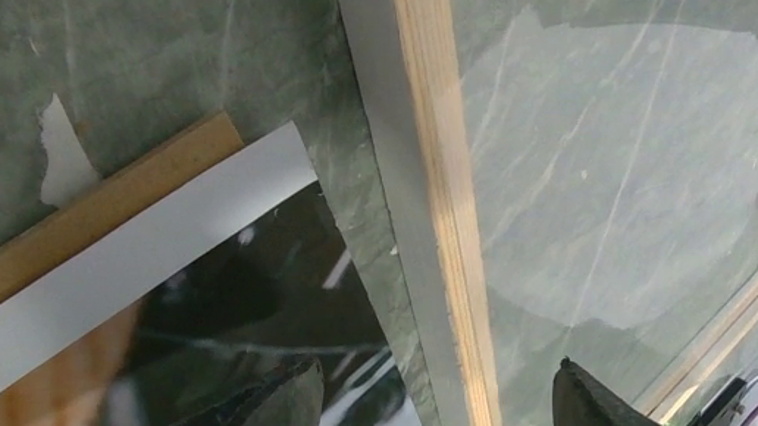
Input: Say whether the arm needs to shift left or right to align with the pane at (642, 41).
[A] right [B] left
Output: [A]
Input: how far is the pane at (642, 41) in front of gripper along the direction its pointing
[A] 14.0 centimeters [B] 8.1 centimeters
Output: [A]
